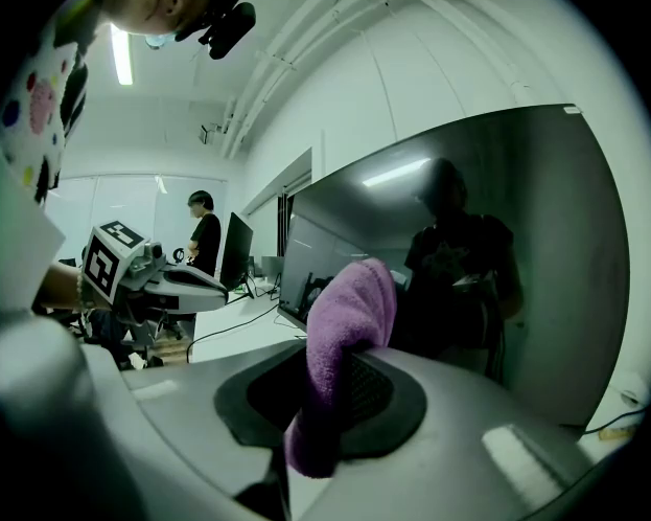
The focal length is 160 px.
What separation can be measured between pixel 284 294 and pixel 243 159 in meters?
3.389

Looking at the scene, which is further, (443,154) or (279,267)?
(279,267)

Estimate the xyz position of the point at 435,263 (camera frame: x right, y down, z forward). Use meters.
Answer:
(0.128, 0.003, 0.164)

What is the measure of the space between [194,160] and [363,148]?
3102 mm

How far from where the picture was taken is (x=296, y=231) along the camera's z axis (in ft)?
1.412

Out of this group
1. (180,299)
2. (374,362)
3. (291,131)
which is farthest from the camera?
(291,131)

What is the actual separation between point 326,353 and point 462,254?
170 mm

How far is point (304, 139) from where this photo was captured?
3.543 feet

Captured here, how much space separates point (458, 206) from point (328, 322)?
0.188 m

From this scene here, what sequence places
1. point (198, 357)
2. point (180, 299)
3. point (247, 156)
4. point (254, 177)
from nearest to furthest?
point (180, 299) → point (198, 357) → point (254, 177) → point (247, 156)

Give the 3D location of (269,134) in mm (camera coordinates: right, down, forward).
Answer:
(-742, -1678, 1705)

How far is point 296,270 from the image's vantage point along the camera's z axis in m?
0.404

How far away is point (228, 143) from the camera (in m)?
1.993

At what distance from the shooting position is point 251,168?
2.232m

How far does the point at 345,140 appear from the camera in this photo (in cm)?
77.9

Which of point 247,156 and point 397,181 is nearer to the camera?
point 397,181

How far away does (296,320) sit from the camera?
371 millimetres

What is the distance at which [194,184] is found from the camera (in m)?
2.121

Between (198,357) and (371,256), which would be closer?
(371,256)

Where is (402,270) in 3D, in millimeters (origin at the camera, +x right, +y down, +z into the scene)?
(100, 13, 194)

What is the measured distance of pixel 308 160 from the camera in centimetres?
114.5

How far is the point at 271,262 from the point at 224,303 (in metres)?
1.215

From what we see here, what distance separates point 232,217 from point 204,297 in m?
0.582
